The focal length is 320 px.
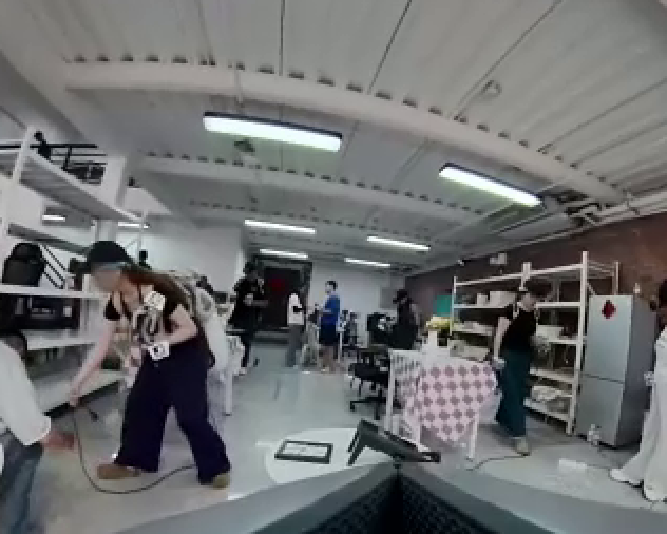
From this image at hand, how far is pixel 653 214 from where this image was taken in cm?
242.0

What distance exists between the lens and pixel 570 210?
3209 mm

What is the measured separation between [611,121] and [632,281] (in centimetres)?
181.5

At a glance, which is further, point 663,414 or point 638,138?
point 638,138

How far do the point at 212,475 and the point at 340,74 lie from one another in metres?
2.87

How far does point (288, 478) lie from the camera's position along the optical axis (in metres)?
0.66

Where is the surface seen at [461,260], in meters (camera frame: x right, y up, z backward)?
(2.355, 0.158, -5.612)

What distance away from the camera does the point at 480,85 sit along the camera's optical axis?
2.15 metres

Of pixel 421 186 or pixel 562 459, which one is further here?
pixel 421 186

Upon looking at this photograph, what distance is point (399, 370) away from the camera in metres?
2.42

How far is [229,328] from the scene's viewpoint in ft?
13.89

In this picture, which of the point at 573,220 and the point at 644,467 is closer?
the point at 644,467

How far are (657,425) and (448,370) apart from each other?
5.006ft

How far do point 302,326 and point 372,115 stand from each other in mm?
3745

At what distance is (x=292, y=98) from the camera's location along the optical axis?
2.44 metres

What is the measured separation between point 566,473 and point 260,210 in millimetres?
5509

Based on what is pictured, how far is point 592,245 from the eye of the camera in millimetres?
3214

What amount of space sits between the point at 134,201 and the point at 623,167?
732.6cm

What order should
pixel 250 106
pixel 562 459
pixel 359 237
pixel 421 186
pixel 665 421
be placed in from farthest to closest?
pixel 359 237
pixel 421 186
pixel 250 106
pixel 562 459
pixel 665 421

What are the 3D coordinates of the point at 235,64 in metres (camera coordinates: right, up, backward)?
(-0.789, 1.572, -2.318)

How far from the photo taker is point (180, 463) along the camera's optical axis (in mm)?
1755

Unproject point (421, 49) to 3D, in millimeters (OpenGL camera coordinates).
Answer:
(545, 1522, -1967)

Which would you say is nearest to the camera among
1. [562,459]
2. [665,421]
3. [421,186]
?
[665,421]
